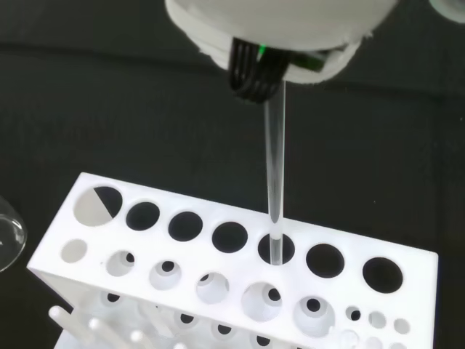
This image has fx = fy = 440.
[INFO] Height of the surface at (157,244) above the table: 9.0 centimeters
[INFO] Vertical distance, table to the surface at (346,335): 9.0 centimeters
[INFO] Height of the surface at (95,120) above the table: 0.0 centimeters
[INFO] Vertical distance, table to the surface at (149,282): 9.0 centimeters
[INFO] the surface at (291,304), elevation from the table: 9.0 centimeters
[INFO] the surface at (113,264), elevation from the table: 8.3 centimeters
